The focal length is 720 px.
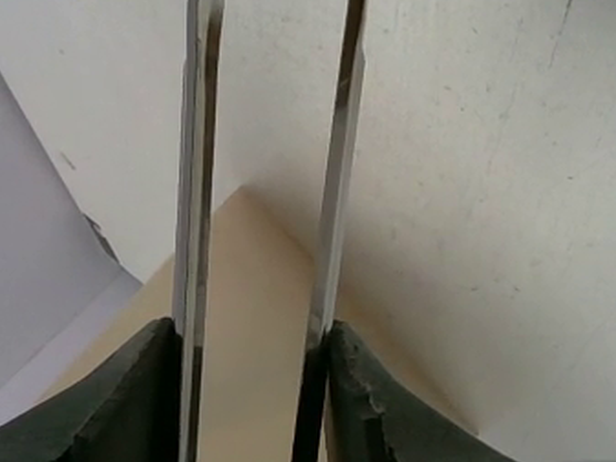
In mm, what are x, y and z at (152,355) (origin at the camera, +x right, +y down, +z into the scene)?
(-27, 22, 123)

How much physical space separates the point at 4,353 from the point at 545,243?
34.73 inches

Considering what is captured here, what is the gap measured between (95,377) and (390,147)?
257 mm

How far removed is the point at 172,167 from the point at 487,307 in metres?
0.295

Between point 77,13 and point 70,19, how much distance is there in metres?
0.019

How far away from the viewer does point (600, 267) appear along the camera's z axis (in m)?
0.304

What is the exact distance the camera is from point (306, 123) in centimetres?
38.6

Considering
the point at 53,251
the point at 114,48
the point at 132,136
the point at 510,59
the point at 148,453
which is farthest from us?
the point at 53,251

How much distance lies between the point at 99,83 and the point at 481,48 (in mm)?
376

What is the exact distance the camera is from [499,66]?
0.263 m

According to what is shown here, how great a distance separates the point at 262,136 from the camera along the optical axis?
43.2 centimetres

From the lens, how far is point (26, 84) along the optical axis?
707mm

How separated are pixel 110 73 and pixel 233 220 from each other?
0.153 metres

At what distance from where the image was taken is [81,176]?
81.4 centimetres

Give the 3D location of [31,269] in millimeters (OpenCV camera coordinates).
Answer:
(-375, 52, 955)

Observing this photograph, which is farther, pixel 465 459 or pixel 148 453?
pixel 148 453

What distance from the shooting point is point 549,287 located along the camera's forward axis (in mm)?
340

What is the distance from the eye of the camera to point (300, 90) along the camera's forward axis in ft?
1.206

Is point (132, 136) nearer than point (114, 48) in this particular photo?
No

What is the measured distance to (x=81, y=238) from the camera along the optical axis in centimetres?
100.8

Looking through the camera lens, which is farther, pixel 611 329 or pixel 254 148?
pixel 254 148

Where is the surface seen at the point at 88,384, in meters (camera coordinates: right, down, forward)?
(-0.033, 0.023, 0.106)

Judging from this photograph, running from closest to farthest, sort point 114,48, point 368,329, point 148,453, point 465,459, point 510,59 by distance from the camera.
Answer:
point 465,459, point 148,453, point 510,59, point 114,48, point 368,329
